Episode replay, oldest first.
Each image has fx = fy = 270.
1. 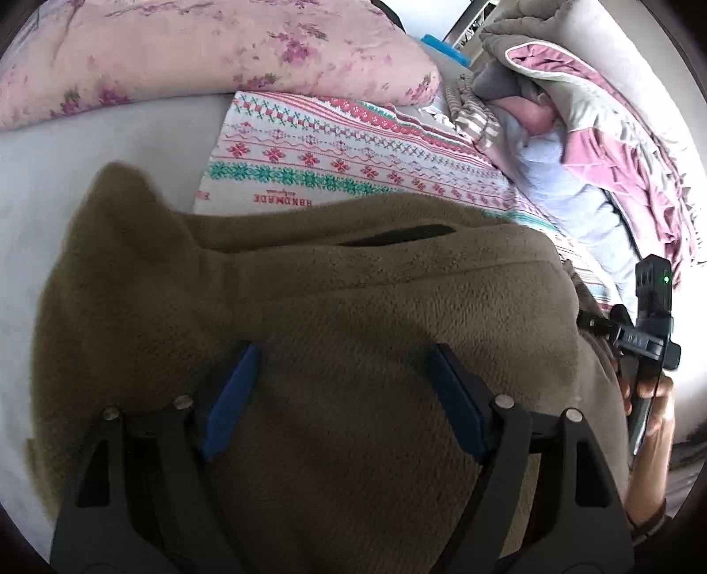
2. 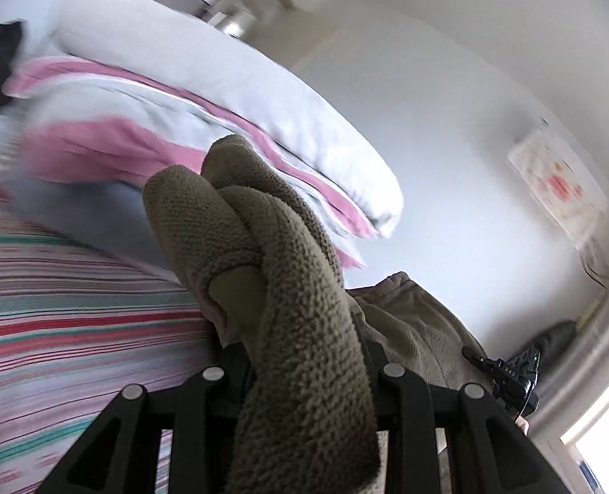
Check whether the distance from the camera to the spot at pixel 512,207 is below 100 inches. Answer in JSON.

{"result": true}

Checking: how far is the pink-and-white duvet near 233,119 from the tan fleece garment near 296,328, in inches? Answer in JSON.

{"result_in": 15.7}

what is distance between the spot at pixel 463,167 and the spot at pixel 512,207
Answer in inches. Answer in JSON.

{"result_in": 18.3}

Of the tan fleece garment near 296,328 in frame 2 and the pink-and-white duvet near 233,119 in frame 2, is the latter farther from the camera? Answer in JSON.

{"result": true}

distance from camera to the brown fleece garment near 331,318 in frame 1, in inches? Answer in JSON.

{"result_in": 4.8}

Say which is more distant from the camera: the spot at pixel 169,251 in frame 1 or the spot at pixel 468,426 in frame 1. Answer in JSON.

{"result": "spot at pixel 169,251 in frame 1"}

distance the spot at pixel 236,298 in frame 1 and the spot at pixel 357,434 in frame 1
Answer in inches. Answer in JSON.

{"result_in": 3.2}

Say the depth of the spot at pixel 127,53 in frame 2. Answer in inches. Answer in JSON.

{"result_in": 9.8}

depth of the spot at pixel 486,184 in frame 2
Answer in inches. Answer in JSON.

{"result_in": 62.9}

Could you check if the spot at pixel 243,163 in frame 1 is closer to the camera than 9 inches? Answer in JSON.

{"result": true}

